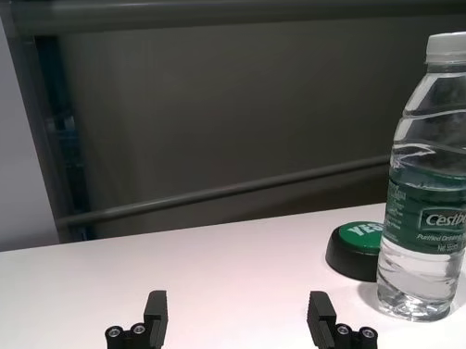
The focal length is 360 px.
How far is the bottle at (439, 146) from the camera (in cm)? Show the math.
Physical span ≈ 22.5 cm
Endpoints: (408, 318), (460, 32)
Apparent span = √((460 - 408)² + (318 - 32)²) = 291 px
Distance from the camera = focal length · physical span / apparent span = 360 · 22.5 / 291 = 27.8 cm
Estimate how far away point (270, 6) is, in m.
0.68
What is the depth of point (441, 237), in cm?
27.7
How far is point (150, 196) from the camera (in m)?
0.95
